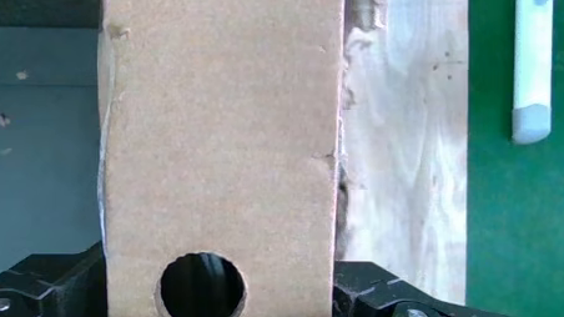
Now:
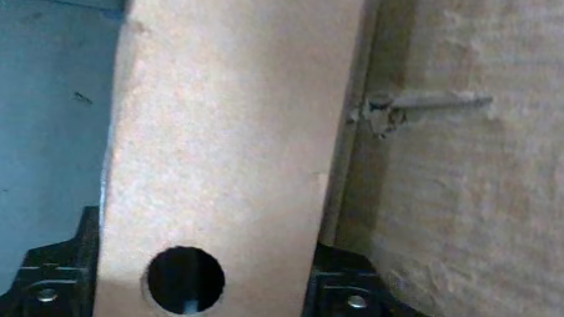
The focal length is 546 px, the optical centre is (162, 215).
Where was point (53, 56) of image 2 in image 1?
[77, 119]
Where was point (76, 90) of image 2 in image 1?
[94, 139]
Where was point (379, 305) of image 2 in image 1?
on the gripper
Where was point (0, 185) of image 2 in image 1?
[51, 206]
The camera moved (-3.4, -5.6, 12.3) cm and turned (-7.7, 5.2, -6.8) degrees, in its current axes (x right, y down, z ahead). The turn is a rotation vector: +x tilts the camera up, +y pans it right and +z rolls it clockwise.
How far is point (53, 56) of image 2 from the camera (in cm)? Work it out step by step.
Match in image 1: (77, 119)
Lens distortion: small
Without the rotation = (77, 119) rotated by (7.7, -5.2, 6.8) degrees = (39, 26)
Parallax in y = 26 - 56 = -30 px
Pixels from centre = 26 - 215 = -189 px
Depth = (focal length * move down - pixels from centre * move ahead) / parallax = (546 * (-5.6) - (-189) * 12.3) / (-30) = (-3057.6 - (-2324.7)) / (-30) = -732.9 / (-30) = 24.4 cm
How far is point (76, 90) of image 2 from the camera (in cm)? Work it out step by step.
Match in image 1: (94, 139)
Lens distortion: small
Without the rotation = (94, 139) rotated by (7.7, -5.2, 6.8) degrees = (55, 50)
Parallax in y = 50 - 90 = -40 px
Pixels from centre = 50 - 215 = -165 px
Depth = (focal length * move down - pixels from centre * move ahead) / parallax = (546 * (-5.6) - (-165) * 12.3) / (-40) = (-3057.6 - (-2029.5)) / (-40) = -1028.1 / (-40) = 25.7 cm
